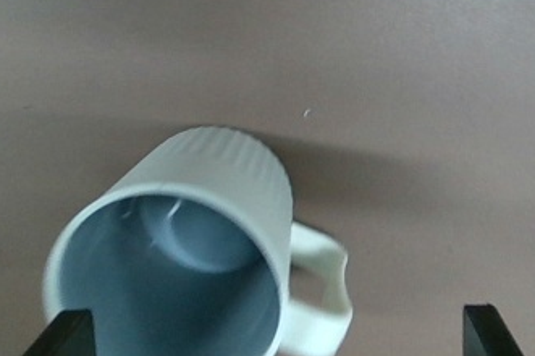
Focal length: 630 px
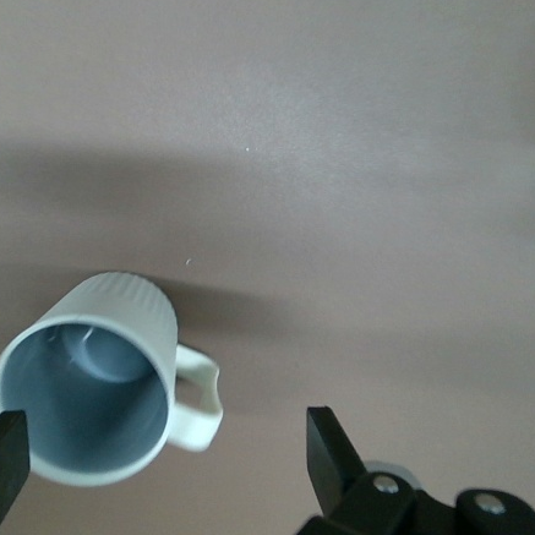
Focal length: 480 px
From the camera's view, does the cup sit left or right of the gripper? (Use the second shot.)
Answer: Left
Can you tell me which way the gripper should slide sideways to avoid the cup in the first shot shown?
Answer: Right
